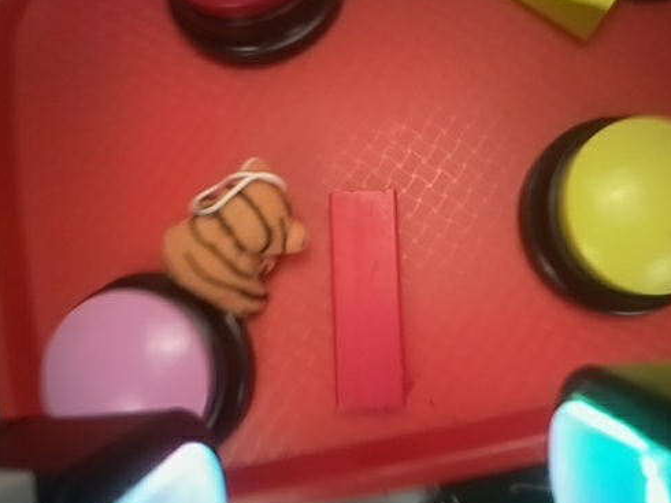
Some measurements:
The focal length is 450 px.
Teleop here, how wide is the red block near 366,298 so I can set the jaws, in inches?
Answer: The span of the red block near 366,298 from edge to edge is 1.1 in.
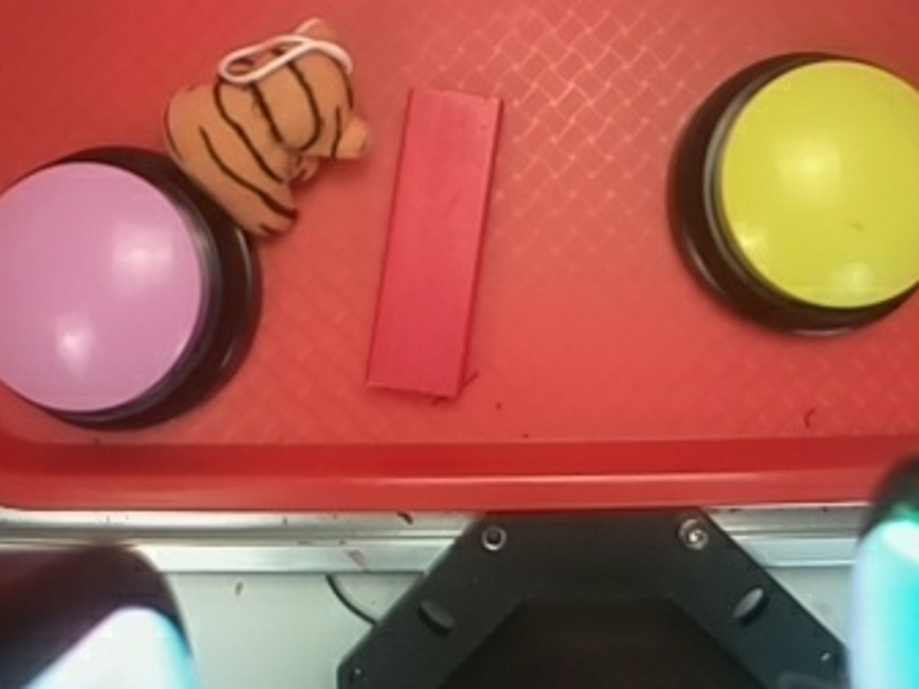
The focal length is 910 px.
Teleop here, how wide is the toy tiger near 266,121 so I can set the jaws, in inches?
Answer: The span of the toy tiger near 266,121 from edge to edge is 2.3 in.
